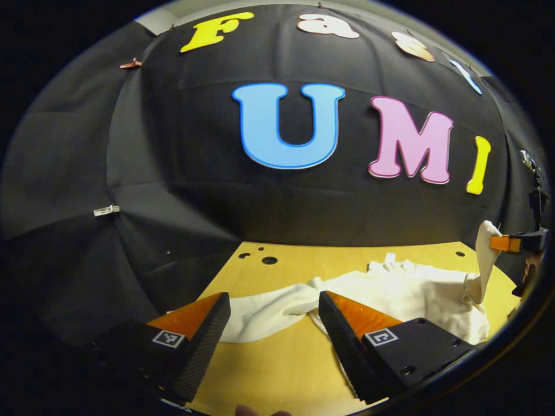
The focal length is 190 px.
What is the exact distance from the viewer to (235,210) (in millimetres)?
650

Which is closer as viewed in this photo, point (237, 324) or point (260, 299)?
point (237, 324)

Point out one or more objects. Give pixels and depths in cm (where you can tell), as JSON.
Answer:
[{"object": "white garment", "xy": [412, 294], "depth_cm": 35.7}, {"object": "wooden table", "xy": [279, 369]}]

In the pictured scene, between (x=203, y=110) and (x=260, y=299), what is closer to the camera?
(x=260, y=299)

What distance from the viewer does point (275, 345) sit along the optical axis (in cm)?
25.9

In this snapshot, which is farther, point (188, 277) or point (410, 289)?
point (188, 277)

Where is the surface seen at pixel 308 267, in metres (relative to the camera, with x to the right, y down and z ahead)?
(0.101, 0.217, 0.564)

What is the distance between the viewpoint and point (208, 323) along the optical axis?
0.09 metres

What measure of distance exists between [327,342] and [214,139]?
68.5cm

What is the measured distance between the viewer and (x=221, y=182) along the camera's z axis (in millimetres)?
603

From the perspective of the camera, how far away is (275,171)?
572mm

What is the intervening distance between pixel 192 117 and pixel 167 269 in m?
0.65

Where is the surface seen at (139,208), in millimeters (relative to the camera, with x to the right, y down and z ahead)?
(-496, -2, 531)

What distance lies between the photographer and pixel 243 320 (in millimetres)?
331

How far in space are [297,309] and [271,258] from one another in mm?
277

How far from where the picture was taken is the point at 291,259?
61.4 centimetres

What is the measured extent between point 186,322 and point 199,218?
0.64 metres

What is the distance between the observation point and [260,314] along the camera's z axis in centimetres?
34.4
